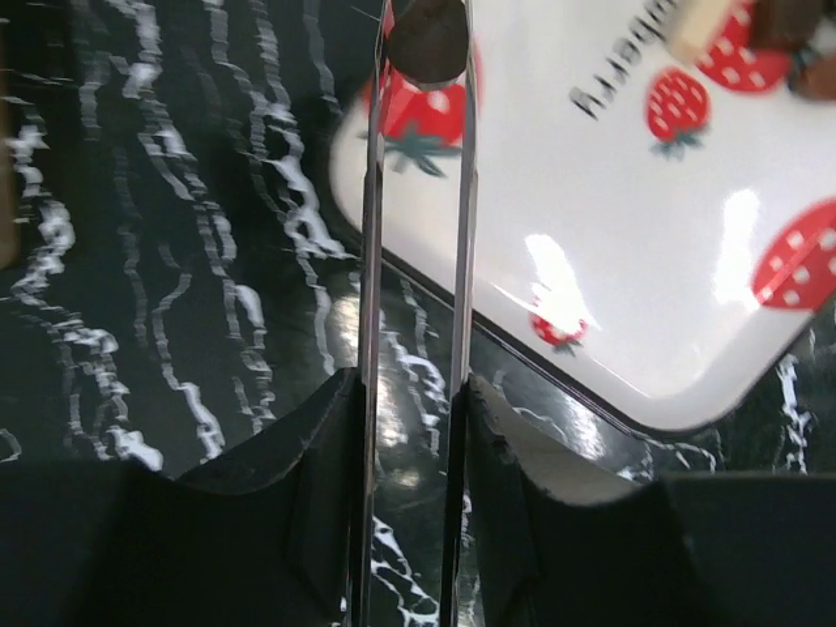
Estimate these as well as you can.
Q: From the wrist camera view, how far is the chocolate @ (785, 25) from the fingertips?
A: 25.0 centimeters
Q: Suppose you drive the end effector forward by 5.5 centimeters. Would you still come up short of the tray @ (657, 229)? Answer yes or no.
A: yes
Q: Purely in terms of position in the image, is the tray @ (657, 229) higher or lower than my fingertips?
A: higher
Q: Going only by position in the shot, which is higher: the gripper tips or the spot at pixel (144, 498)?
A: the gripper tips
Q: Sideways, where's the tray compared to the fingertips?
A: right by 12.9 centimeters
